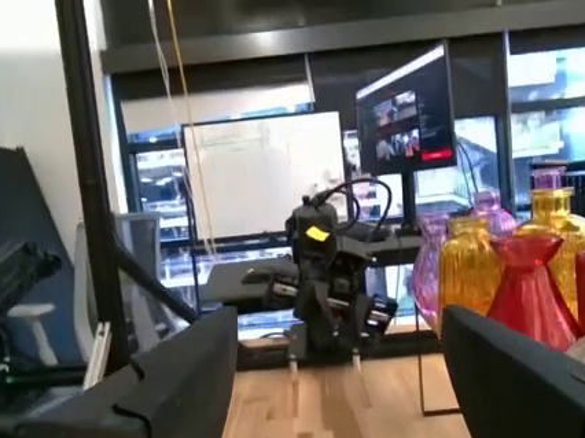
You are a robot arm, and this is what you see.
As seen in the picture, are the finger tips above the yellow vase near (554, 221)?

No.

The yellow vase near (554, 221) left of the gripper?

No.

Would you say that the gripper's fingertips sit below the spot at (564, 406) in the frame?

No.

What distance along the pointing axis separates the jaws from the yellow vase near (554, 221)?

~0.247 m.

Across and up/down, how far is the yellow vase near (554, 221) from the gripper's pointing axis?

Right: 0.192 m, then down: 0.050 m.

